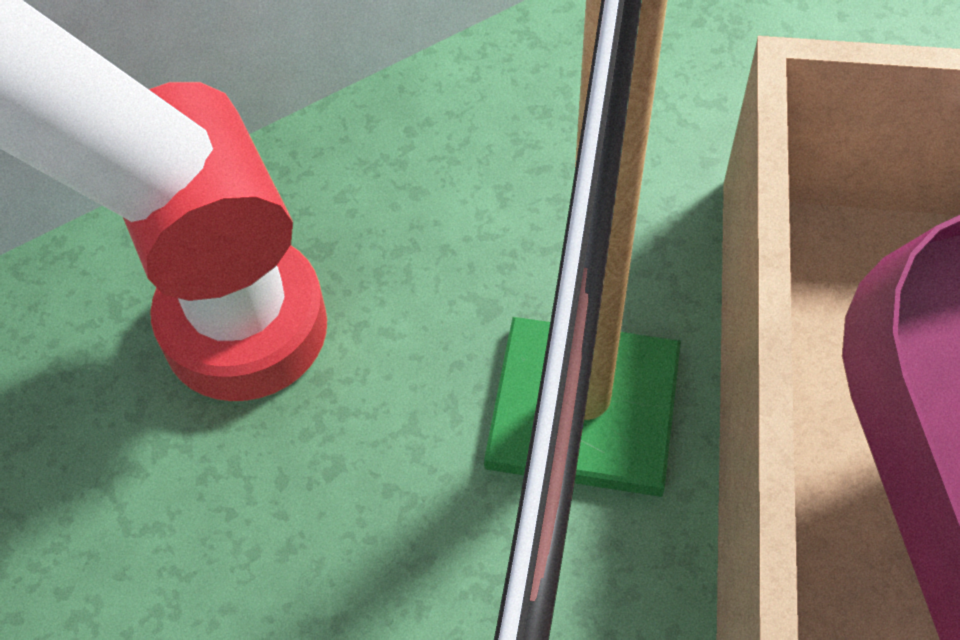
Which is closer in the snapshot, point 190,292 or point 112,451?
point 190,292

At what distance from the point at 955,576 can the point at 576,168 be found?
0.279m

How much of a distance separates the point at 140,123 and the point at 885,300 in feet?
1.022

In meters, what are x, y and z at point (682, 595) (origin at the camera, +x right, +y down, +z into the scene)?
(0.099, 0.134, 0.585)

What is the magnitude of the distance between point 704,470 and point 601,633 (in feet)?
0.336

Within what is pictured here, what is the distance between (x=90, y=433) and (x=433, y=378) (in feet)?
0.607

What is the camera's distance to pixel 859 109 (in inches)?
24.90

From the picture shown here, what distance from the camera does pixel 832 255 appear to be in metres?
0.684

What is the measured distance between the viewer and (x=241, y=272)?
0.564m

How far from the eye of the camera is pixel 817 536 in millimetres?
596

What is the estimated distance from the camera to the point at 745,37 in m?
0.779

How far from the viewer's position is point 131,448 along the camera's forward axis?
635mm

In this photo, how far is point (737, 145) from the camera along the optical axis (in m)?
0.663

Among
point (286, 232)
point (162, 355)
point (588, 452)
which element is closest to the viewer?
point (286, 232)

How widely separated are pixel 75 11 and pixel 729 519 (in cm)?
41.1

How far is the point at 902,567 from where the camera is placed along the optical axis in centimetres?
58.6

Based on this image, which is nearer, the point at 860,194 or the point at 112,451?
the point at 112,451

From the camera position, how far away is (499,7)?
2.602 feet

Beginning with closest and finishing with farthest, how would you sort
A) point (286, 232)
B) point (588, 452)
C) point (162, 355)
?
point (286, 232) < point (588, 452) < point (162, 355)

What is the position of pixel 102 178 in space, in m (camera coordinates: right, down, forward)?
(-0.155, -0.058, 0.493)

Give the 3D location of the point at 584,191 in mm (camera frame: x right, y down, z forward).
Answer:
(24, -30, 276)

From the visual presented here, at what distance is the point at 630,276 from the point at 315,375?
18.6 cm

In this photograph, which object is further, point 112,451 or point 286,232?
point 112,451
